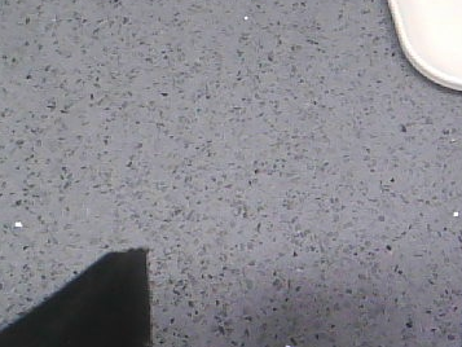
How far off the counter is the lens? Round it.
The camera is at 10 in.
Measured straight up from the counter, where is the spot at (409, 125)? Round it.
It's 0 in up.
